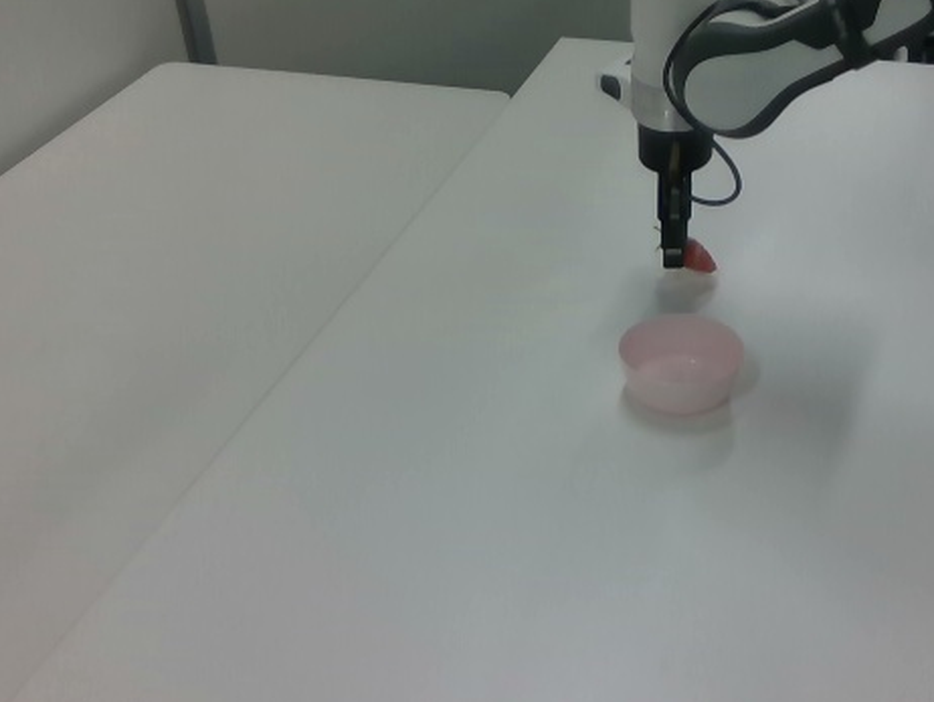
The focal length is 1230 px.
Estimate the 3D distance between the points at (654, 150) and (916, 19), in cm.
32.2
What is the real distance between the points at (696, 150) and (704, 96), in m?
0.18
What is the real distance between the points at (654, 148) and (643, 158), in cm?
2.3
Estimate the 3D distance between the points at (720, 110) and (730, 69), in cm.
3.6
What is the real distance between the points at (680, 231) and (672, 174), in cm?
5.8
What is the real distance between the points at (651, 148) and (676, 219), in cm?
7.3
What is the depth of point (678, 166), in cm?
120.7
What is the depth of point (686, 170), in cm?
121.1
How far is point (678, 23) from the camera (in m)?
1.09
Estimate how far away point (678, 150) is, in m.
1.20
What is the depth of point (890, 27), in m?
0.94
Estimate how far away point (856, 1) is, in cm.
94.0
